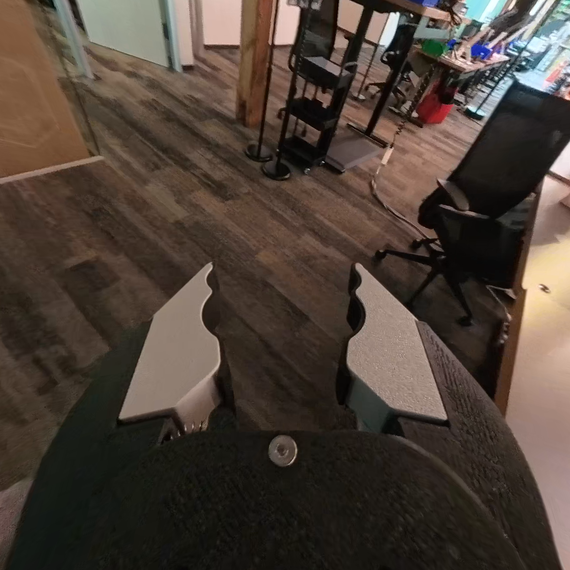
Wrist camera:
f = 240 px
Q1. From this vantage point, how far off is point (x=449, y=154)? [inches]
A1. 122.4 in

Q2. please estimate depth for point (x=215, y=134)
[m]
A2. 2.168 m

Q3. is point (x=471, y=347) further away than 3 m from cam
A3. No

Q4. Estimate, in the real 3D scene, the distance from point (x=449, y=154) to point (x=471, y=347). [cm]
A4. 286.1 cm

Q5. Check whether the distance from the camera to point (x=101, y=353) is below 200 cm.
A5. Yes

